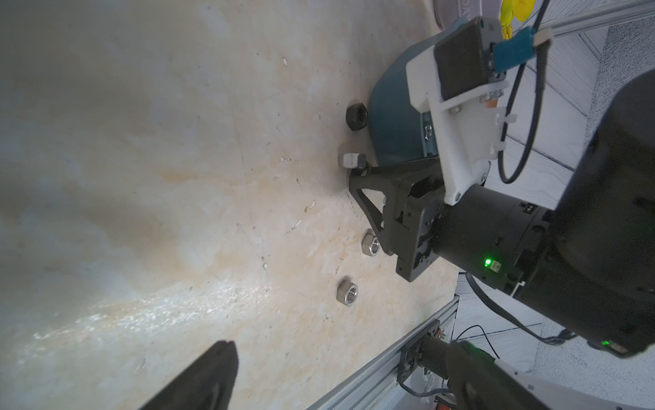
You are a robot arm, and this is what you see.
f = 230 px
Input: Quick one: depth of pixel (405, 328)? In millimeters, please. No need to be exact. Tell me briefly.
Output: Depth: 434 millimeters.
Input: Quick one: depth of pixel (560, 275)? In millimeters, please. No need to be exact. Tell me briefly.
Output: Depth: 110 millimeters.
Input: Quick one: depth of pixel (204, 42)? In millimeters, please. No need to be exact. Tell me briefly.
Output: Depth: 127 millimeters.
